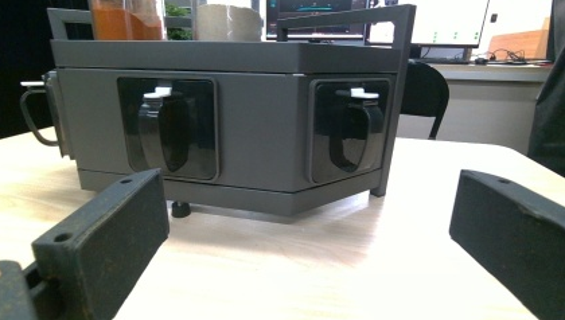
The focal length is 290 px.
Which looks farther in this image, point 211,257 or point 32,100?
point 32,100

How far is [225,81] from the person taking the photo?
22.4cm

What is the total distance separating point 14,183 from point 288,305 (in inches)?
13.17

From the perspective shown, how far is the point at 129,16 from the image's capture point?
26.2 centimetres

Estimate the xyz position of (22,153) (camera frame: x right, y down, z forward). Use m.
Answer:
(-0.363, -0.008, 0.403)

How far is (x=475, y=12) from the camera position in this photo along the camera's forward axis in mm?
1544

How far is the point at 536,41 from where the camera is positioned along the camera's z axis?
1899mm

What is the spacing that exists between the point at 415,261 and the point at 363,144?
96 mm

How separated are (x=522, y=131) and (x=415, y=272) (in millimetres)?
1686

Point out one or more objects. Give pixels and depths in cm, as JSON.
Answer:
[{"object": "dark grey six-sided rack", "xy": [267, 125], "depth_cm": 22.7}]

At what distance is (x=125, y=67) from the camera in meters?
0.24

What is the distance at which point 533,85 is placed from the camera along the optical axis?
138.4 centimetres

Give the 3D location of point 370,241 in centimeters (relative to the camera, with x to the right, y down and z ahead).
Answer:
(7.3, 6.7, 24.1)

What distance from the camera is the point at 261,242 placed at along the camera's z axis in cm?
23.7

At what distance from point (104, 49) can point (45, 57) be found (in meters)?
1.46

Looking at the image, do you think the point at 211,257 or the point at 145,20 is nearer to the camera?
the point at 211,257

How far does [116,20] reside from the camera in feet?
0.86

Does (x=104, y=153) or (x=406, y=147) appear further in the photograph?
(x=406, y=147)
